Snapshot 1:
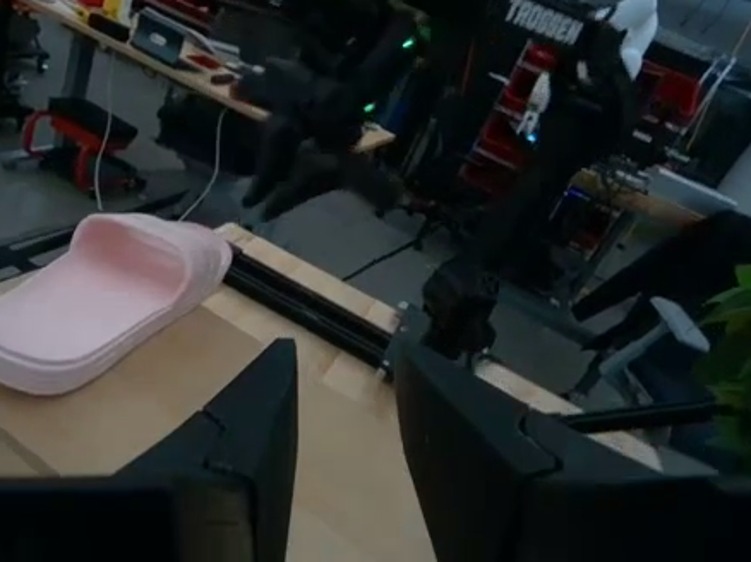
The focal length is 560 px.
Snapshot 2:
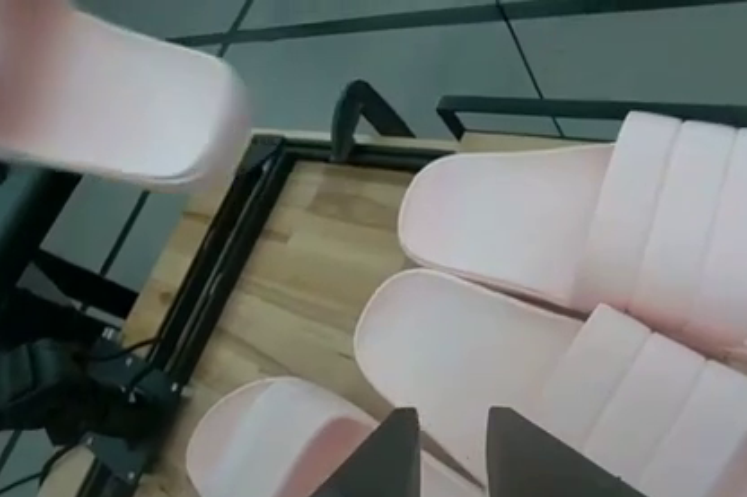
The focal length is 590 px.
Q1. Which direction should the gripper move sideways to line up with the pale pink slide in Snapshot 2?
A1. right

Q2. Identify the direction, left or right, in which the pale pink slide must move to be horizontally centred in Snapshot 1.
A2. right

